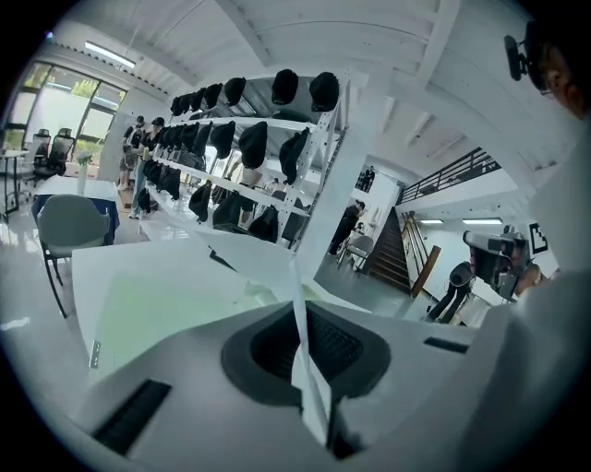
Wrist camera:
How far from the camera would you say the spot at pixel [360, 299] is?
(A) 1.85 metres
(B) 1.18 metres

A

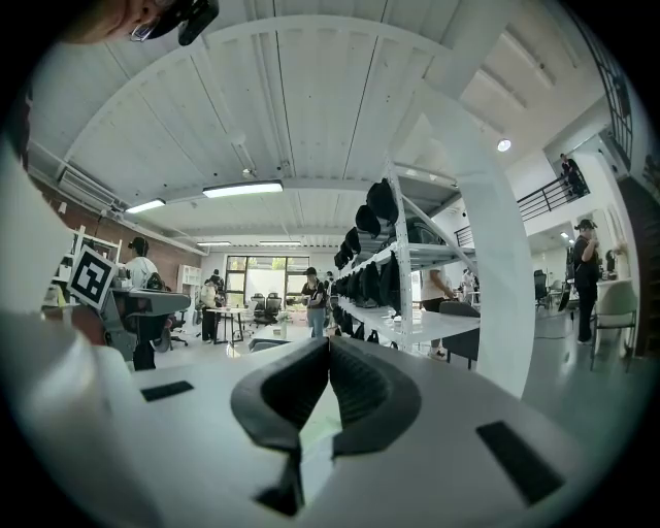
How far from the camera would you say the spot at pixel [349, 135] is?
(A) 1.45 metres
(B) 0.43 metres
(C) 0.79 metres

A

